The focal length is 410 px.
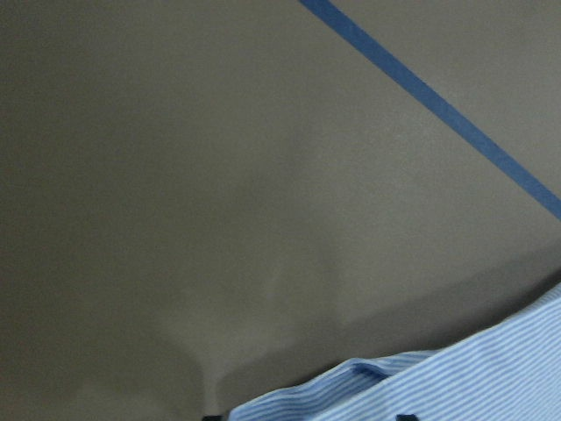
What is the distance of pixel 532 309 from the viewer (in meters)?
0.209

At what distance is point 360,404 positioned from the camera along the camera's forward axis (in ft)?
0.558

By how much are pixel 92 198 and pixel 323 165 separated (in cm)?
9.4

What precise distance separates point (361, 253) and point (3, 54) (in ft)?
0.523

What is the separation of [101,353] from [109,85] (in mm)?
100

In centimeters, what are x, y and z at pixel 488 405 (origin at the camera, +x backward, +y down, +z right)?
(-20.1, 9.5, 10.3)

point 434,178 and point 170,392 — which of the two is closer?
point 170,392

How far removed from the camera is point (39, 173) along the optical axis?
14.4 centimetres

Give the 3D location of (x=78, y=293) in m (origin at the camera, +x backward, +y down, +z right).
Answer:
(-0.147, 0.029, -0.073)

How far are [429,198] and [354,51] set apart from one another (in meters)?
0.077

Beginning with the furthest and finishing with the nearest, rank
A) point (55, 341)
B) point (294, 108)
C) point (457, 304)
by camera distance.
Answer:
point (457, 304) → point (294, 108) → point (55, 341)

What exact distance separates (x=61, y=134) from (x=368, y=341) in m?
0.151

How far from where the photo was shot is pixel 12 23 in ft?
0.478

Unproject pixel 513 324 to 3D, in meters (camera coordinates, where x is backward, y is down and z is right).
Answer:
(-0.207, 0.057, 0.118)

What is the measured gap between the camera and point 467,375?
19.6cm

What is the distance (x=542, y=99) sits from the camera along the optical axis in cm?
22.4

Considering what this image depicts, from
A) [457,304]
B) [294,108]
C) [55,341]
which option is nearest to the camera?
[55,341]

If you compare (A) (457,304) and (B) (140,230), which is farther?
(A) (457,304)

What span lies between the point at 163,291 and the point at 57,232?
0.043 metres

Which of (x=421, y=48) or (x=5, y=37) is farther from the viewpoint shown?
(x=421, y=48)

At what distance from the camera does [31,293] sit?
142mm

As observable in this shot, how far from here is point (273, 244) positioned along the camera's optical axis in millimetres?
171

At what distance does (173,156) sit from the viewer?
160 millimetres
